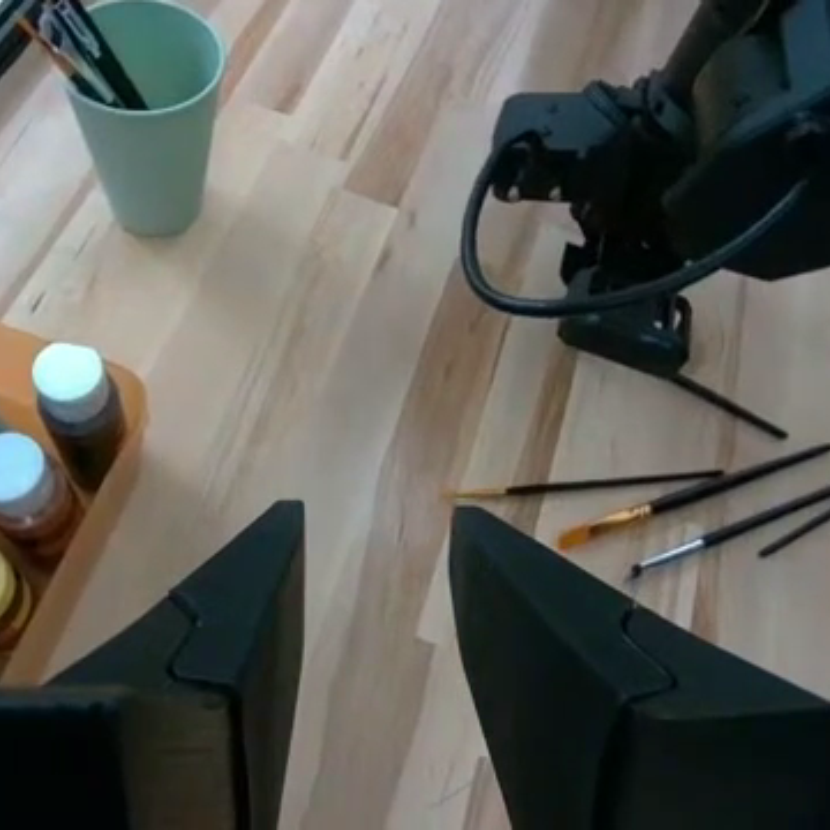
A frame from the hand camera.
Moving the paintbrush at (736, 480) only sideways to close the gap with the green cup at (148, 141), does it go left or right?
left

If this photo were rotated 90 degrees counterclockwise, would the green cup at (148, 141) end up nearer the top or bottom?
bottom

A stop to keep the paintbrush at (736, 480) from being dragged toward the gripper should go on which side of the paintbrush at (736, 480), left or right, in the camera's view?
left

